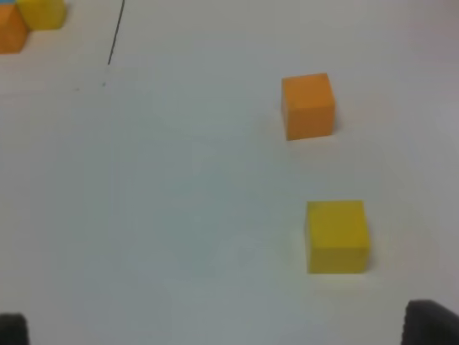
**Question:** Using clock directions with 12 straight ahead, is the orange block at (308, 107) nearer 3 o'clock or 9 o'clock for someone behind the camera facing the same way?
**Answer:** 3 o'clock

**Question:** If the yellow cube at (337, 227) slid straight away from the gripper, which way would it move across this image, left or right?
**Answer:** right

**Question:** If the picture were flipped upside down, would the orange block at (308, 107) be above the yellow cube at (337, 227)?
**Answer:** no

